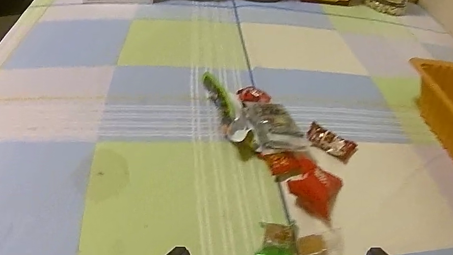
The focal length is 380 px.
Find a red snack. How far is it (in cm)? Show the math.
Location: (316, 189)
Opposite edges: (304, 209), (322, 170)
Size in pixels = sqrt((322 - 304)^2 + (209 - 170)^2) = 43 px
True size ≈ 3.7 cm
Distance = focal length * true size / size in pixels = 380 * 3.7 / 43 = 32.7 cm
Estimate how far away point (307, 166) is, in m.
0.35
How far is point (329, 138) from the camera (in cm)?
38.8
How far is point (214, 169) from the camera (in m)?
0.35
